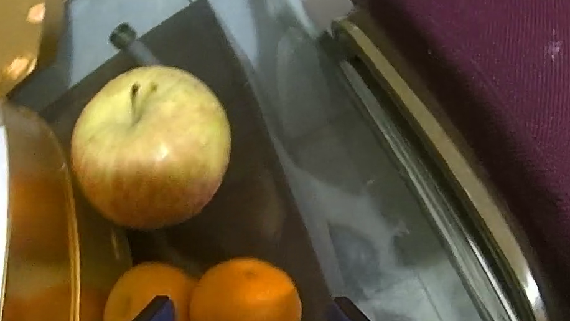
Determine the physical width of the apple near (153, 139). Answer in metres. 0.075 m
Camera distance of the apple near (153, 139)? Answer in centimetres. 19.3 cm
